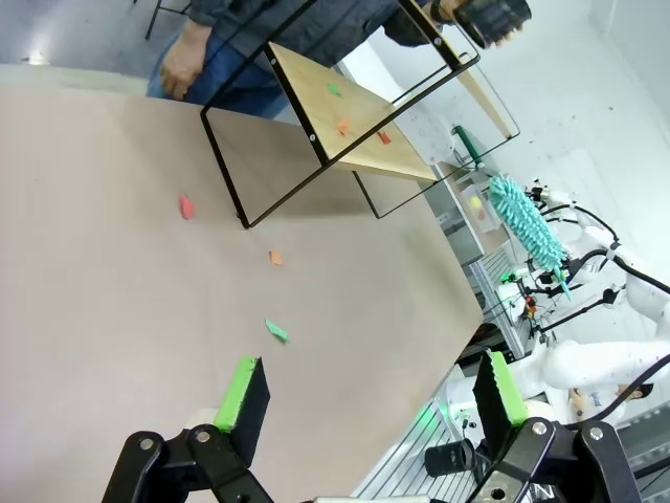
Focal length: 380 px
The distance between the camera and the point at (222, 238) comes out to 0.466m.
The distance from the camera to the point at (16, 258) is 0.252m.
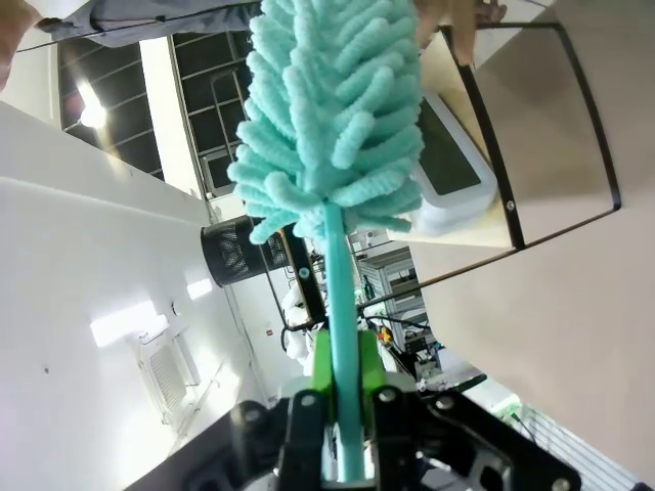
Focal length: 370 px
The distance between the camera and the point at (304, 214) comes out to 0.143m.
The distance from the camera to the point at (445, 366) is 2.519m.
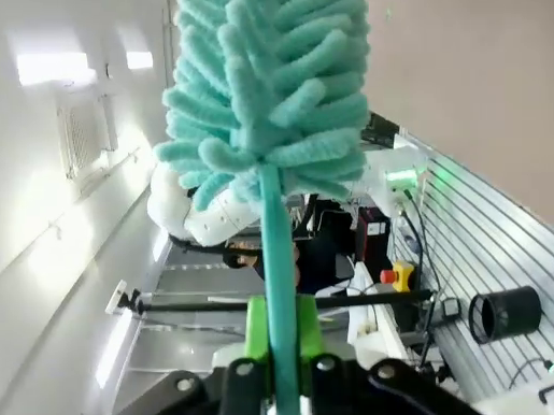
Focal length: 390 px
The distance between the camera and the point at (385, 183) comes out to 0.985m.
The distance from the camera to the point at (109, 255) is 3.395m.
